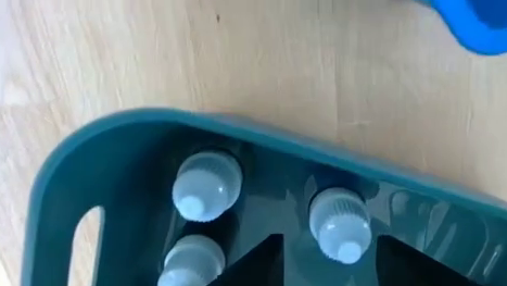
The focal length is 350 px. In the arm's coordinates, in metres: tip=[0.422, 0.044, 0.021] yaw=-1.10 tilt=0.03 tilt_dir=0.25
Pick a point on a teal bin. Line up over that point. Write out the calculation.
Teal bin: at (118, 160)
Spot straight below the gripper: (327, 211)
Offset right in the image ≈ -0.056 m
Offset up in the image ≈ 0.032 m
Image right, in the arm's axes = (cos(yaw), sin(yaw)) = (cos(-1.10), sin(-1.10)) = (0.454, -0.891)
Image up, in the arm's axes = (-sin(yaw), cos(yaw)) = (0.891, 0.454)
Move = offset right * image right + offset up * image up = -0.056 * (0.454, -0.891) + 0.032 * (0.891, 0.454) = (0.003, 0.064) m
New position = tip + move = (0.422, 0.044) + (0.003, 0.064) = (0.425, 0.108) m
Length of the move = sqrt(0.003^2 + 0.064^2) = 0.064 m
Lined up before moving (within 0.02 m)? 0.064 >= 0.02, so no
